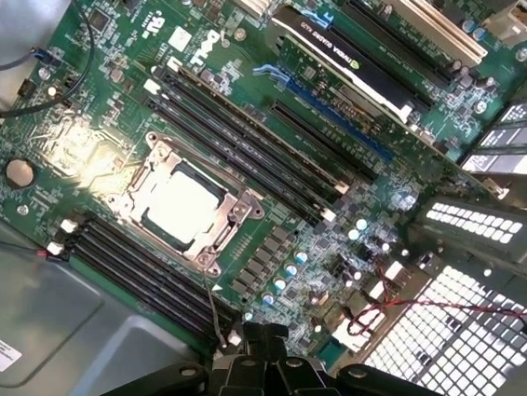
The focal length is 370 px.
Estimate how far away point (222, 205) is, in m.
0.265
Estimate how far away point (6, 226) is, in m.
0.278
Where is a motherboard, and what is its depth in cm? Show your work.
Pixel: (244, 156)
Edges: (88, 19), (410, 219)
Size in pixels = √((410 - 88)² + (219 - 19)²) = 379 px
Physical size ≈ 27.1 cm
Distance from the camera = focal length · physical size / size in pixels = 370 · 27.1 / 379 = 26.5 cm
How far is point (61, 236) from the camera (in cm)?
26.2
